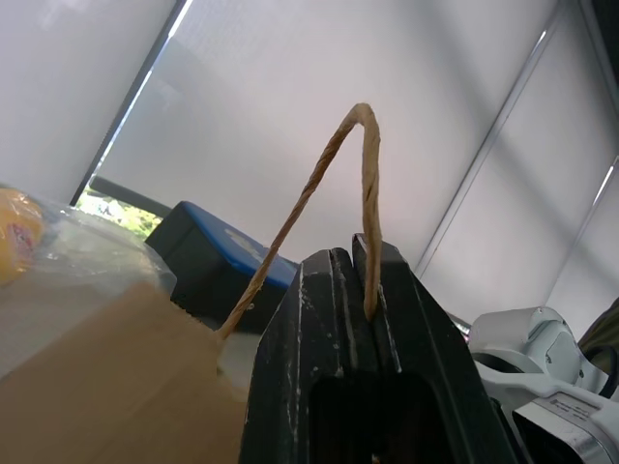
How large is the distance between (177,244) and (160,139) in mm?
337

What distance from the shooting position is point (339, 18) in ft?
3.18

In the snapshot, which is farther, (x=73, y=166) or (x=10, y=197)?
(x=73, y=166)

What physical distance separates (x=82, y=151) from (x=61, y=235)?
0.36 metres

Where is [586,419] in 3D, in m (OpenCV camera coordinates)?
(0.101, 0.070, 0.137)

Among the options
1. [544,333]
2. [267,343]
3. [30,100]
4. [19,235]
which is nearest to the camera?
[267,343]

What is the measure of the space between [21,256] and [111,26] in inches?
19.34

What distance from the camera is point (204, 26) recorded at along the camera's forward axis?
2.661ft

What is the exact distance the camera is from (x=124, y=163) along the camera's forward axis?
0.81 m

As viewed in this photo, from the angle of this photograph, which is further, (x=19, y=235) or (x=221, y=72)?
(x=221, y=72)

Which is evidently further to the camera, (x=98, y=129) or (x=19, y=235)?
(x=98, y=129)

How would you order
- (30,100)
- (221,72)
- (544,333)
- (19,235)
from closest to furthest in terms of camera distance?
1. (544,333)
2. (19,235)
3. (30,100)
4. (221,72)

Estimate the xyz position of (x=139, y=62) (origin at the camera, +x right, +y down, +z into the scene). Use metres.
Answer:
(-0.330, -0.325, 0.733)

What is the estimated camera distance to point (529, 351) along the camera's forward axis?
0.21 meters

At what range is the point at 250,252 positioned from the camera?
658mm

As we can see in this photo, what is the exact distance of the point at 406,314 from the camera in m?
0.06

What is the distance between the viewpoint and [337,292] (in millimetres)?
69

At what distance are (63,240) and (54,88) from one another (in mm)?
369

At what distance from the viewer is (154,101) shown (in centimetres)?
80.7

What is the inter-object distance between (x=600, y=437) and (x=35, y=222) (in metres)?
0.50

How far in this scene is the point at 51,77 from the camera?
64.6 centimetres

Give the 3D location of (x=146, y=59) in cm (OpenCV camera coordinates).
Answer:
(-32.3, -33.6, 74.7)

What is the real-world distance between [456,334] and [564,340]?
0.694ft
